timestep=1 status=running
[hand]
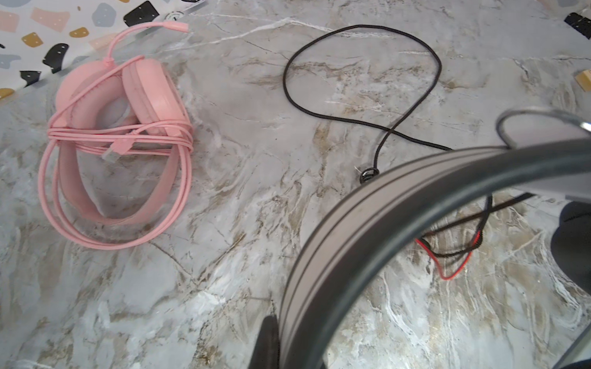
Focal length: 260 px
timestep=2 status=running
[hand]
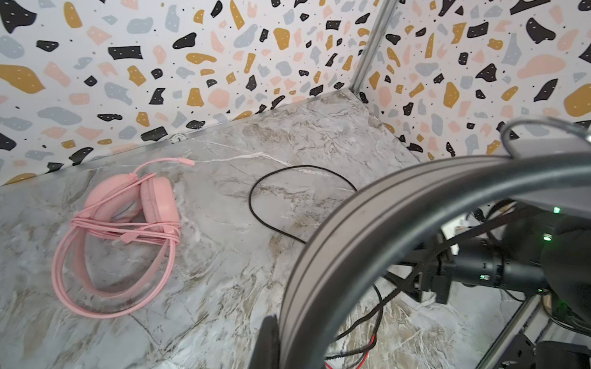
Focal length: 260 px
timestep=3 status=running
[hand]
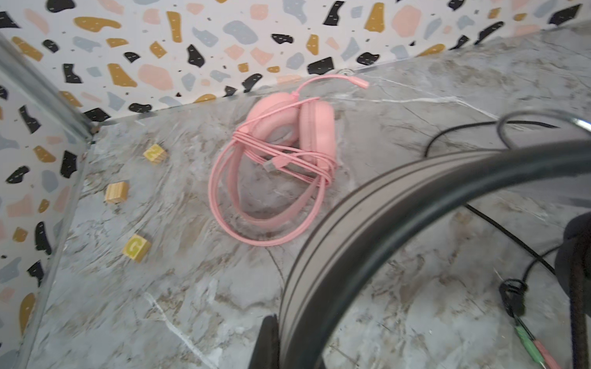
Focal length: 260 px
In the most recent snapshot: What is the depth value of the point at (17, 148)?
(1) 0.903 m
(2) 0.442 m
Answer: (2) 0.442 m
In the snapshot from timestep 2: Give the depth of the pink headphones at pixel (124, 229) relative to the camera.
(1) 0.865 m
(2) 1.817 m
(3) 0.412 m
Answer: (3) 0.412 m
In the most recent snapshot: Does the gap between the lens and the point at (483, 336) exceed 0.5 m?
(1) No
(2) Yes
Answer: (1) No
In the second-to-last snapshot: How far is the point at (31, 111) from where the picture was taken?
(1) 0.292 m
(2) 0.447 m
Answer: (2) 0.447 m
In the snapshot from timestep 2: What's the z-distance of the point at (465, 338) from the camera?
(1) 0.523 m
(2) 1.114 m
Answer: (1) 0.523 m
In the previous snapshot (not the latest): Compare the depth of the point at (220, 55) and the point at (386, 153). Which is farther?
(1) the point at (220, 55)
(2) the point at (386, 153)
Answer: (2) the point at (386, 153)
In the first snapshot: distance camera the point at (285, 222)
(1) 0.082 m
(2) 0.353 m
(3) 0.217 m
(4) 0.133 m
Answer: (2) 0.353 m
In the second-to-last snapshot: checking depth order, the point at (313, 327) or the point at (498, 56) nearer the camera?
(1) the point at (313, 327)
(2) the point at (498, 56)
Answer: (1) the point at (313, 327)
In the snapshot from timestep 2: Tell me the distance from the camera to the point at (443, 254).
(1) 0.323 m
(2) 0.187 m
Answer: (1) 0.323 m
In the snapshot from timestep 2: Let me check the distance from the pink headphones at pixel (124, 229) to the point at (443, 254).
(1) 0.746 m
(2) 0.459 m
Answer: (2) 0.459 m
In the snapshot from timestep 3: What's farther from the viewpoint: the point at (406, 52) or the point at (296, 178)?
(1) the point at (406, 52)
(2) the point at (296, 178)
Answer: (1) the point at (406, 52)
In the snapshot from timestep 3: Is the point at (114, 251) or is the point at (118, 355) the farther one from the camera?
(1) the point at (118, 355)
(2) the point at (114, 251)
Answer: (2) the point at (114, 251)
